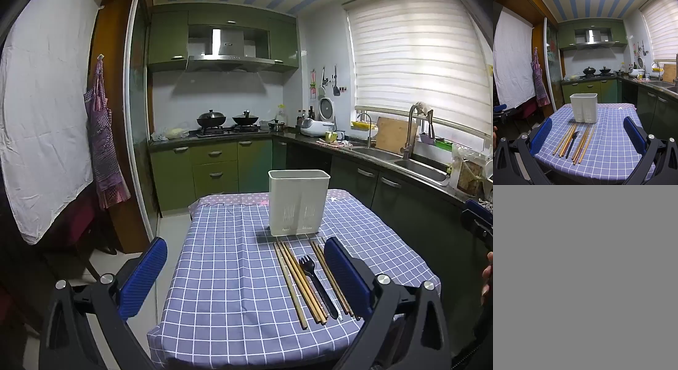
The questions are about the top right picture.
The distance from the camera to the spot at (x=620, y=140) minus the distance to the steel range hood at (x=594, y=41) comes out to -160 cm.
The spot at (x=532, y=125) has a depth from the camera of 162 cm.
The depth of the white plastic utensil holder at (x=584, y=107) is 46 cm.
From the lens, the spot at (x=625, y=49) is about 204 cm away.
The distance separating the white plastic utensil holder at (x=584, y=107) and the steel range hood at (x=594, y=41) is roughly 200 cm.
